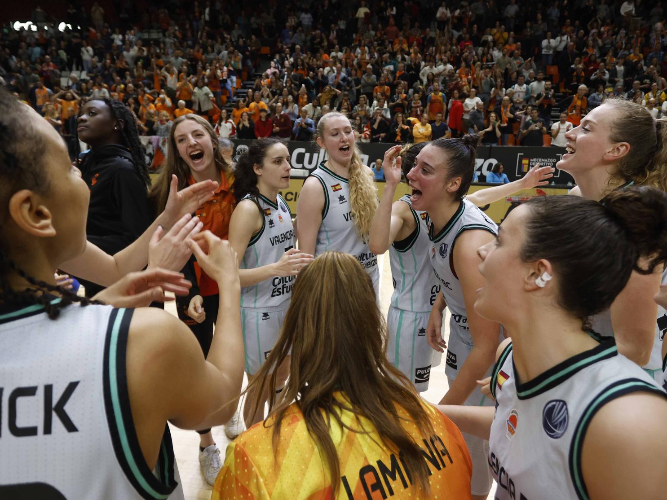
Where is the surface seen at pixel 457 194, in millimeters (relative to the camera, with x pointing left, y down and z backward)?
(-663, -300, -2797)

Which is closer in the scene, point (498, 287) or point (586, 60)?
point (498, 287)

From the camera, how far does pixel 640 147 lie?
2.39 metres

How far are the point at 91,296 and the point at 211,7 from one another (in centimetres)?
2205

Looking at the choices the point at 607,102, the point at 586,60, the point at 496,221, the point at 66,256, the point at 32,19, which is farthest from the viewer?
the point at 32,19

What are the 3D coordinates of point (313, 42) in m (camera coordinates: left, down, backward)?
(0.76, -7.92, -19.97)

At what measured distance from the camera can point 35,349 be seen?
94 cm

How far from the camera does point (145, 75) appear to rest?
18321 millimetres

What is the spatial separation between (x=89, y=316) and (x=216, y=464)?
2589mm

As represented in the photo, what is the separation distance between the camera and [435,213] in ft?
9.30

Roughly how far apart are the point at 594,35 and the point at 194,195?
1822 centimetres

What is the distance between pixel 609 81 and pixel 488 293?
16074 millimetres

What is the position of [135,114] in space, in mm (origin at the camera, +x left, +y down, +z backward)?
(6047, -4163, -16166)

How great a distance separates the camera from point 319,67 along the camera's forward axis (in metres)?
17.5

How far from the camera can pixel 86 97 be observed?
16694 millimetres

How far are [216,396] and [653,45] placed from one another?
19165 millimetres

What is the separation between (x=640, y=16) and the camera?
1795 cm

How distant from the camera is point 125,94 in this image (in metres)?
16.7

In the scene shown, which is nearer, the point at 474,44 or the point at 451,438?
the point at 451,438

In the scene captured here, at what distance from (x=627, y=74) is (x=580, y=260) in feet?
54.0

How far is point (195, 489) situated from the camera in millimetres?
3186

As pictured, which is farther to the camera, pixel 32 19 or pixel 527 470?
pixel 32 19

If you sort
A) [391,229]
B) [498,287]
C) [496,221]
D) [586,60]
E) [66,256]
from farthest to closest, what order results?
[586,60] → [496,221] → [391,229] → [498,287] → [66,256]
